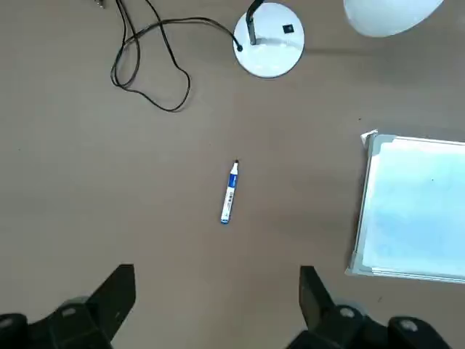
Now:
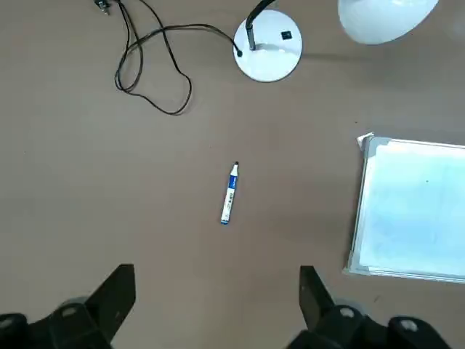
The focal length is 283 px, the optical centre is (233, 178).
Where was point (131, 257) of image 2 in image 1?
[129, 257]
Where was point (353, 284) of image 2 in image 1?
[355, 285]
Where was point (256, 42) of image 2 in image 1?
[257, 36]
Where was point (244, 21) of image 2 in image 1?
[244, 14]
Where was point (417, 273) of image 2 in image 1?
[421, 273]
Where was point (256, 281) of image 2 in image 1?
[256, 282]
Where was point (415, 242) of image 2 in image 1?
[419, 242]
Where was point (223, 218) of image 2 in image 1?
[223, 218]
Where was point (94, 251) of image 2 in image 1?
[92, 251]
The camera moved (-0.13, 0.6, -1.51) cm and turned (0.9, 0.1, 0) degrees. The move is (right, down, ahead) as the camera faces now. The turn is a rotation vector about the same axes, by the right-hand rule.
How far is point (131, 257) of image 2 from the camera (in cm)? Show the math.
In image 1: (129, 257)
Lens distortion: small
Corrected for the turn = (129, 257) rotated by (-0.9, -0.1, 0) degrees = (128, 262)
Shift in y = 262 − 257 = 5 px, too small to triangulate
Depth ≈ 63.2 cm
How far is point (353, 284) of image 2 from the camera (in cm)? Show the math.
In image 1: (355, 285)
Lens distortion: small
Corrected for the turn = (355, 285) rotated by (-0.9, -0.1, 0) degrees = (355, 290)
Shift in y = 290 − 284 = 6 px, too small to triangulate
Depth ≈ 62.2 cm
